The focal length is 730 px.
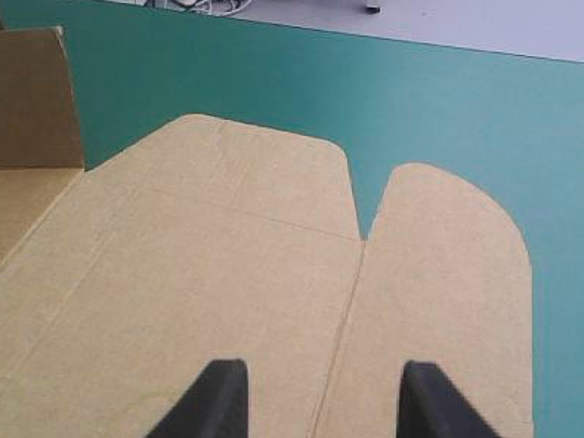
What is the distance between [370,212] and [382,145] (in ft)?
0.279

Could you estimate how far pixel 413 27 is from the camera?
8.743 ft

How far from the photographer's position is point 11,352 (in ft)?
1.042

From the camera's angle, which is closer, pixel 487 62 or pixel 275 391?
pixel 275 391

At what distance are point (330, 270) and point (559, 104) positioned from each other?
12.00 inches

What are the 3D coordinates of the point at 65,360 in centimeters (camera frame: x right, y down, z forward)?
(-9.5, 6.0, 31.3)

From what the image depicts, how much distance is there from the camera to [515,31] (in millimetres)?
2626

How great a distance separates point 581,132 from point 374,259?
0.832 ft

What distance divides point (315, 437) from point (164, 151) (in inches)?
8.58

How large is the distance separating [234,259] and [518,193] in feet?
0.707

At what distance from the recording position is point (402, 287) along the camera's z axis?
360 millimetres

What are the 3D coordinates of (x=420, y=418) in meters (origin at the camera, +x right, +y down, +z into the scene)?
(0.018, 0.027, 0.100)

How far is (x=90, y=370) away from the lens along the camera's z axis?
0.309 meters

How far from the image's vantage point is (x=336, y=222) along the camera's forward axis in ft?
1.298

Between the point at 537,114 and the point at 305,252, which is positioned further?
the point at 537,114

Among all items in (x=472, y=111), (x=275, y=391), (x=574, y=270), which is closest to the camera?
(x=275, y=391)

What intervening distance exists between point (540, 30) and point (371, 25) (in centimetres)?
60.8

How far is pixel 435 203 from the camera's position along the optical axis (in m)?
0.427

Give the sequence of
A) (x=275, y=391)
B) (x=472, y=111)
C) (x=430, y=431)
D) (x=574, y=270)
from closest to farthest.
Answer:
(x=430, y=431) → (x=275, y=391) → (x=574, y=270) → (x=472, y=111)

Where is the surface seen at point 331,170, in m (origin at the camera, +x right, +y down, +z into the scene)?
(0.024, -0.029, 0.437)

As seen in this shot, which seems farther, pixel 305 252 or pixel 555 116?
pixel 555 116

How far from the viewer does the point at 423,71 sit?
0.612 metres

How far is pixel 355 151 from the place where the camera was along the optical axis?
1.691 feet
